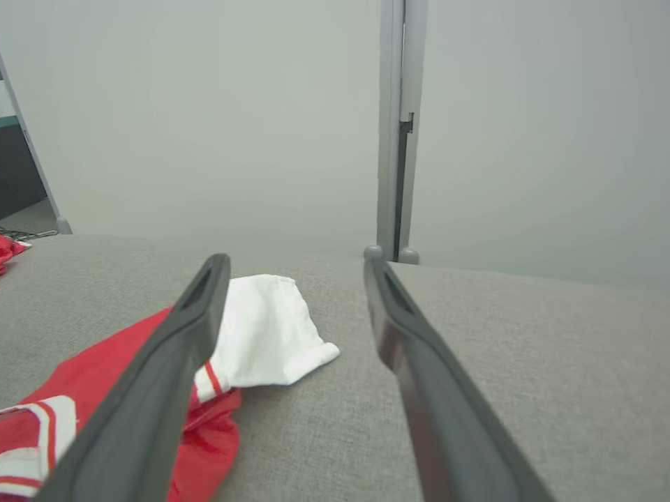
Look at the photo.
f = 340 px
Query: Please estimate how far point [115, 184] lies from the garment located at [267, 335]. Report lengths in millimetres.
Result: 823 mm
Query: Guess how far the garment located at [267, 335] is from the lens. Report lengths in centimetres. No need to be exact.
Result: 23 cm
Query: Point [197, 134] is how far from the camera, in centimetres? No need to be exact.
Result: 70 cm
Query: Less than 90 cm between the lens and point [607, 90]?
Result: yes
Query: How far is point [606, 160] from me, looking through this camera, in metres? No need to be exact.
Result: 0.54 m
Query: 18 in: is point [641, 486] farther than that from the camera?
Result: no
